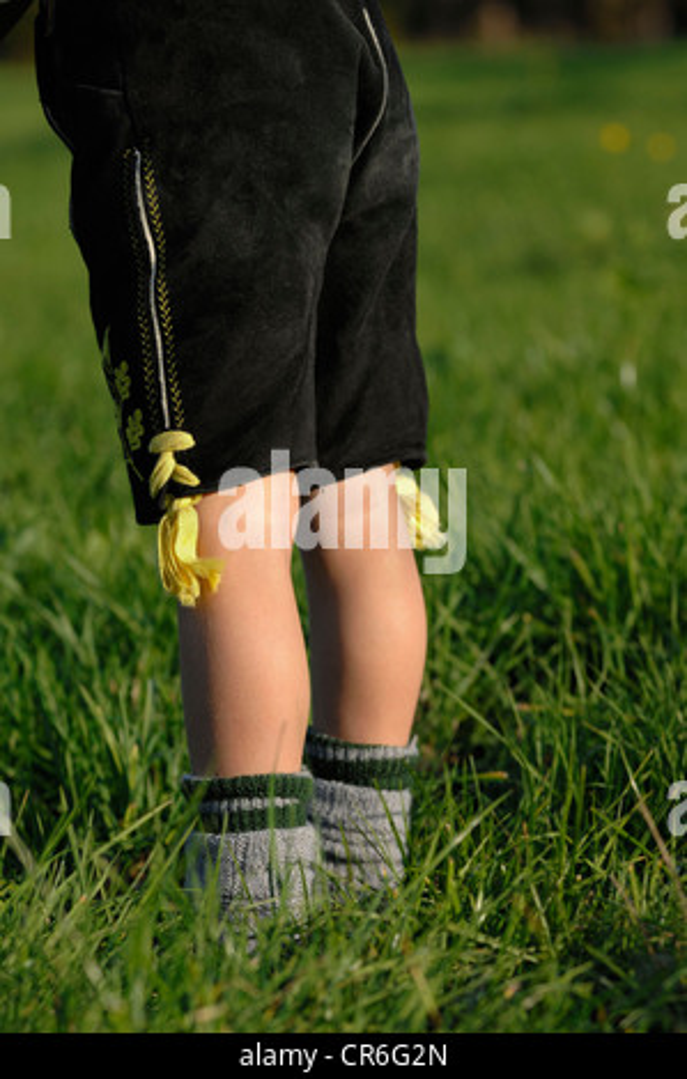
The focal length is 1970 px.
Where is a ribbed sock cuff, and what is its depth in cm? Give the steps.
Position in the image: (251, 802)
Edge pixels: (189, 797), (311, 797)
Span in pixels = 311 − 189 = 122 px
Actual span ≈ 7.6 cm
Depth = focal length × actual span ÷ span in pixels = 1970 × 7.6 ÷ 122 = 122.7 cm
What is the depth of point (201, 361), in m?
1.192
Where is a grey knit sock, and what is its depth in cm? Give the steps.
Position in the image: (361, 806)
Edge pixels: (352, 742), (373, 887)
Span in pixels = √((373 − 352)² + (887 − 742)²) = 147 px
Actual span ≈ 9.7 cm
Depth = focal length × actual span ÷ span in pixels = 1970 × 9.7 ÷ 147 = 130.0 cm
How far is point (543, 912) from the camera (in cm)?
117.0
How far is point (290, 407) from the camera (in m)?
1.212
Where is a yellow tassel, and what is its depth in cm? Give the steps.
Position in the image: (180, 524)
Edge pixels: (166, 432), (191, 604)
Span in pixels = √((191 − 166)² + (604 − 432)²) = 174 px
Actual span ≈ 10.6 cm
Depth = focal length × actual span ÷ span in pixels = 1970 × 10.6 ÷ 174 = 120.0 cm
